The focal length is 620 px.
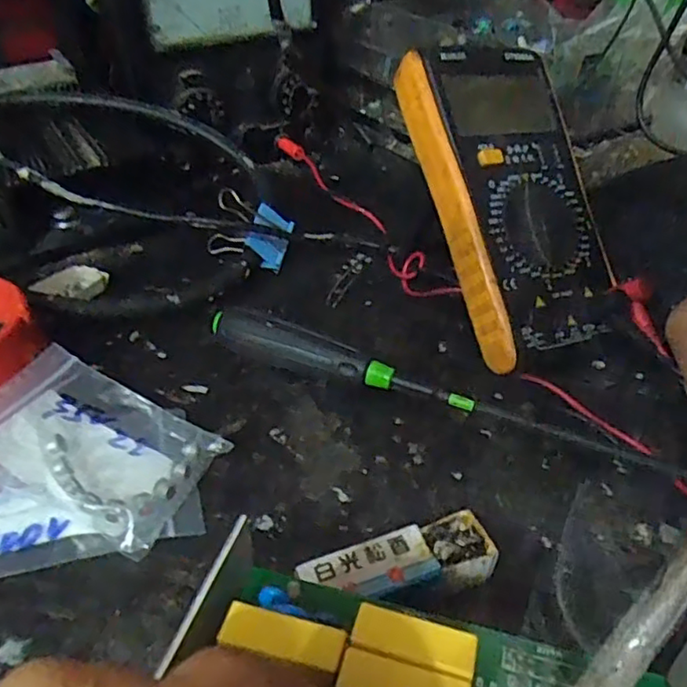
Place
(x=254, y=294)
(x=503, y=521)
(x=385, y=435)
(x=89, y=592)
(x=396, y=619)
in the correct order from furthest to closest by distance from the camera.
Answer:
(x=254, y=294)
(x=385, y=435)
(x=503, y=521)
(x=89, y=592)
(x=396, y=619)

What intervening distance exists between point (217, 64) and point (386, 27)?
0.444 feet

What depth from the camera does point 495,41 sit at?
42.3 centimetres

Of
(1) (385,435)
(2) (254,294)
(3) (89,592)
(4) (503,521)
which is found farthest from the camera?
(2) (254,294)

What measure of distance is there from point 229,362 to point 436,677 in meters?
0.220

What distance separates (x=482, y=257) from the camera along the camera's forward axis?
0.292 meters

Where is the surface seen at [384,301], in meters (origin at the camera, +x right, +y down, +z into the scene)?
(0.024, -0.025, 0.371)

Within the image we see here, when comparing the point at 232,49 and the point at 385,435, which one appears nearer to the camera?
the point at 385,435

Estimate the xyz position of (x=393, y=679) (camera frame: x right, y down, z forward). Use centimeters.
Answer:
(1.0, 6.8, 12.3)

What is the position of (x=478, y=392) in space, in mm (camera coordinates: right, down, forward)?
(67, 24, 307)

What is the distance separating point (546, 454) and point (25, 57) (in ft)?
1.632

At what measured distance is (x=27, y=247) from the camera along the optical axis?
1.331ft

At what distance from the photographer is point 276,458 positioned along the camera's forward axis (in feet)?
0.896

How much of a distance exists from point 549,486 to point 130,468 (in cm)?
17.5

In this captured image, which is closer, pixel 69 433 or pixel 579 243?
pixel 69 433

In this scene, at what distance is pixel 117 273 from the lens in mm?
412

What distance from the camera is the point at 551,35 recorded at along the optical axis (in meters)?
0.431

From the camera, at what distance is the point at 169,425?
0.274 metres

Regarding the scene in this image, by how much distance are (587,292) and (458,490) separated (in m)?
0.125

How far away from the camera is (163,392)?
307 millimetres

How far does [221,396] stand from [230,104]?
281 mm

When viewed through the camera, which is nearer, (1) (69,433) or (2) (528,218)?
(1) (69,433)

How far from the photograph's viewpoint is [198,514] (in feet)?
0.811
